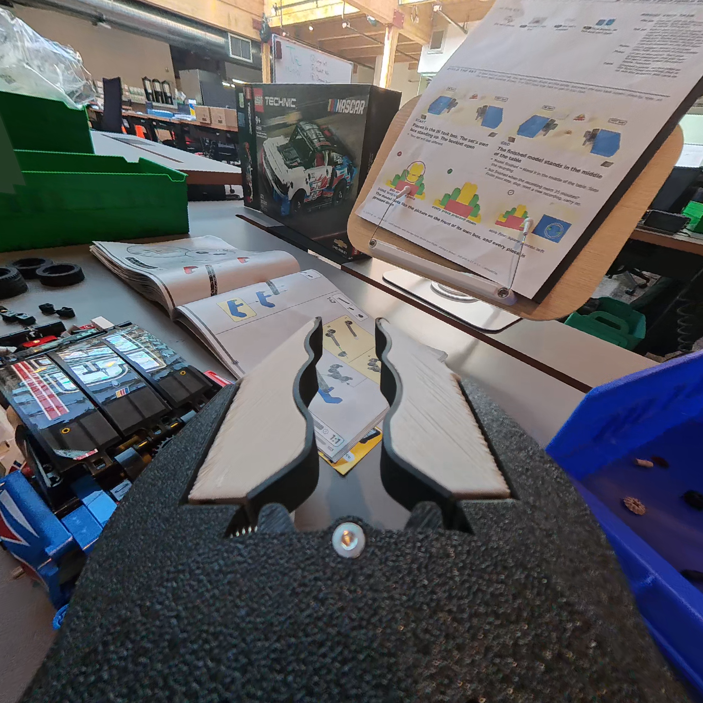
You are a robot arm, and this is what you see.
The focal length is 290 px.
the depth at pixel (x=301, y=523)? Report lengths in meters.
0.183m.
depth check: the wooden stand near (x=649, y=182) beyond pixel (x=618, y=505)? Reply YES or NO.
YES.
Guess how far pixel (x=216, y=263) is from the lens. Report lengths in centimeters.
38.3cm.
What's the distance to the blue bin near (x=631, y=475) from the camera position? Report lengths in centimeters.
23.9cm.
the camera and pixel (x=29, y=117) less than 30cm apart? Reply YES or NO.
NO.
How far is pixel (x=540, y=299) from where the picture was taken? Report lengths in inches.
13.1in.
